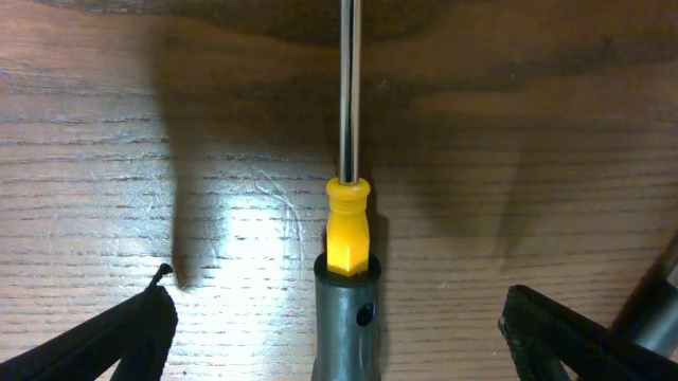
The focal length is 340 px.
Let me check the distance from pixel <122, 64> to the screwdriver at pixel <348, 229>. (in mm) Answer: 64 mm
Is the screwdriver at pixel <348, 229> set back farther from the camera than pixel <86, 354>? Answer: yes
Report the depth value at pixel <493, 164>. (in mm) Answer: 92 mm
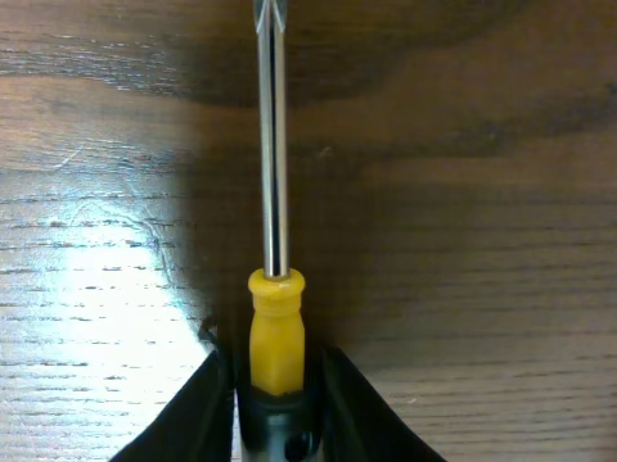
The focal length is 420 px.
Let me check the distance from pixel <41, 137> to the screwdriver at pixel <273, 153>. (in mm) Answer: 43 mm
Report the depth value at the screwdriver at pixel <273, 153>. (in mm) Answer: 78 mm
